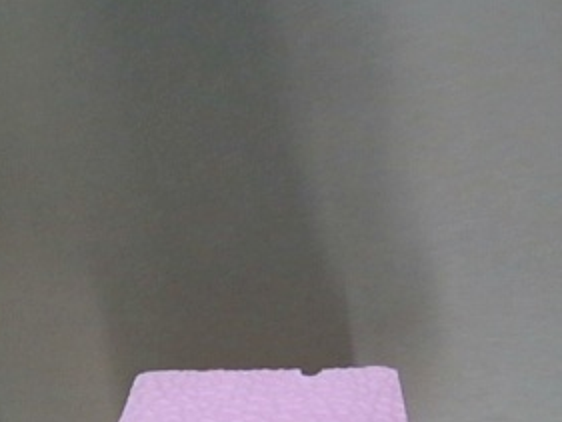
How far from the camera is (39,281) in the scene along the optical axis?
238 millimetres

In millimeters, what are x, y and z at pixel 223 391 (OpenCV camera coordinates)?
(-12, 39, 164)

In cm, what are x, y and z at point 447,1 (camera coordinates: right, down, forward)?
(4.8, -6.0, 22.7)

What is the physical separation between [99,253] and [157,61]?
6.0 centimetres

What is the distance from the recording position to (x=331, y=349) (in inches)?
8.85

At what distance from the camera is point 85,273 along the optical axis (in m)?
0.236

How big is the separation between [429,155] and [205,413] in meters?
0.107

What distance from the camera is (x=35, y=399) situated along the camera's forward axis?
23.6 cm

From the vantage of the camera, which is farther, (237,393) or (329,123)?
(329,123)

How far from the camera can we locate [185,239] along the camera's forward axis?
233 mm

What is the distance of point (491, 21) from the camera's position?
22.5 cm

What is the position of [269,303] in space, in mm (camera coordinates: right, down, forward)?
(-3, 27, 228)

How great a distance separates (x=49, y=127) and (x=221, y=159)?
0.177 feet

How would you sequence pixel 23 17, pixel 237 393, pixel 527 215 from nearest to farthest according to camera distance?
pixel 237 393 < pixel 527 215 < pixel 23 17

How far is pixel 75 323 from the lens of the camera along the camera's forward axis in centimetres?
23.5

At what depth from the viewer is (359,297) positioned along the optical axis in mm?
225

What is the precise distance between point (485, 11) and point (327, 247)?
0.268ft

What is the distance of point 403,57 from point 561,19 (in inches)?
1.81

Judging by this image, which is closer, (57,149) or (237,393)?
(237,393)

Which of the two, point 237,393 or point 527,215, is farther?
point 527,215

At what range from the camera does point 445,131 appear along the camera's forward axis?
22.4 cm

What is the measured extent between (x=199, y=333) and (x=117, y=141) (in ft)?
0.206

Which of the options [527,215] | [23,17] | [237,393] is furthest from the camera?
[23,17]
